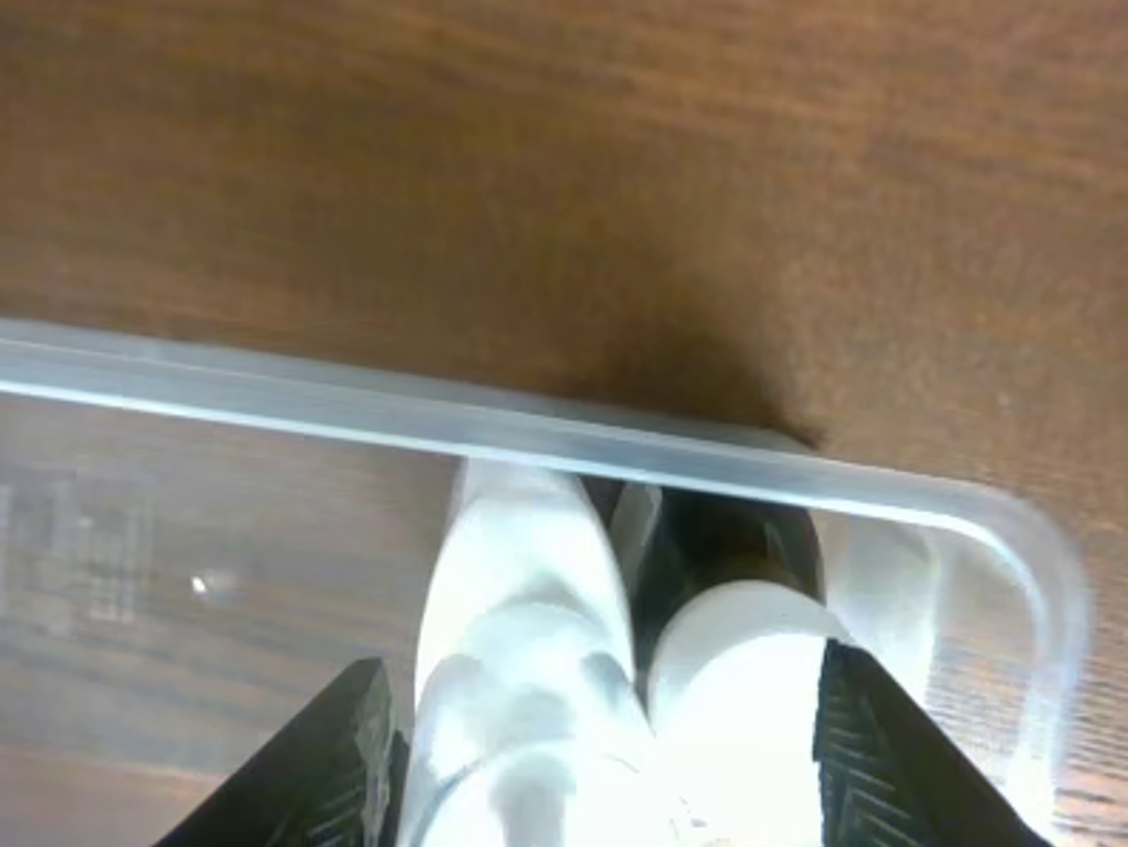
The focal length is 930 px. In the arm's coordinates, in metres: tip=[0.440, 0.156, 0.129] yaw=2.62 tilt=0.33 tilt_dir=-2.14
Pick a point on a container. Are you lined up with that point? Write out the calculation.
Container: pixel (49, 541)
Where the gripper would land: (561, 460)
Error right in the picture ≈ -0.130 m
Error up in the picture ≈ -0.022 m
Picture right, in the arm's axes = (cos(yaw), sin(yaw)) = (cos(2.62), sin(2.62)) = (-0.867, 0.498)
Picture up, in the arm's axes = (-sin(yaw), cos(yaw)) = (-0.498, -0.867)
Move = error right · picture right + error up · picture up = -0.130 · (-0.867, 0.498) + (-0.022) · (-0.498, -0.867) = (0.124, -0.046) m
New position = tip + move = (0.440, 0.156) + (0.124, -0.046) = (0.564, 0.110) m
Length of the move = √(0.124² + (-0.046)²) = 0.132 m
Lined up (within 0.02 m)? 0.132 ≥ 0.02, so no
